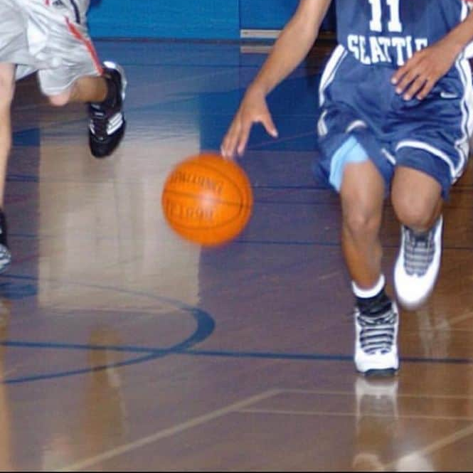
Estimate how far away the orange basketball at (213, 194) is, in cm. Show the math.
Opposite edges: (207, 152), (207, 247)
Physical span ≈ 26.9 cm
Span in the image = 247 - 152 = 95 px
Focal length ≈ 2730 px
Depth = focal length · physical span / span in the image = 2730 · 26.9 / 95 = 773.0 cm
